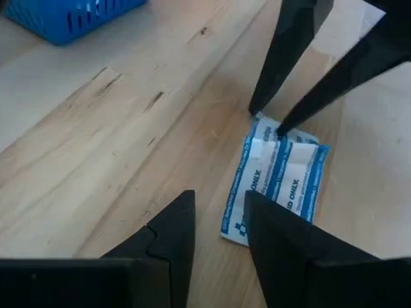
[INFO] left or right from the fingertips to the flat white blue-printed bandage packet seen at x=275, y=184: Right
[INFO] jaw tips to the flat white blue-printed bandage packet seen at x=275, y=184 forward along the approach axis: 2 cm
